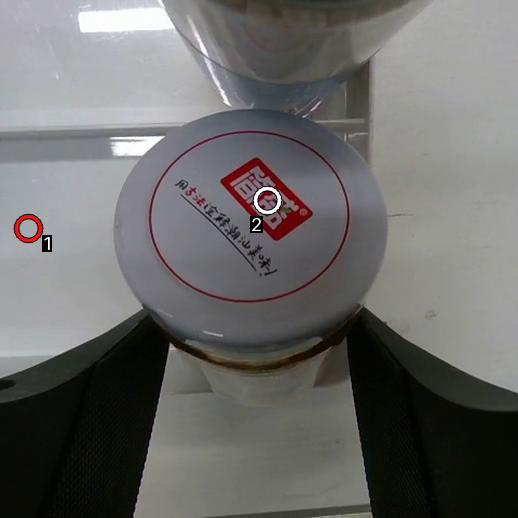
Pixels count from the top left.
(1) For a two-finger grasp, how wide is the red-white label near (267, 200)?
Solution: approx. 0.5 in
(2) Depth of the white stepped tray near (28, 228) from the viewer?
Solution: approx. 7.3 in
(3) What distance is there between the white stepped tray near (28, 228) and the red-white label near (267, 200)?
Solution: approx. 5.4 in
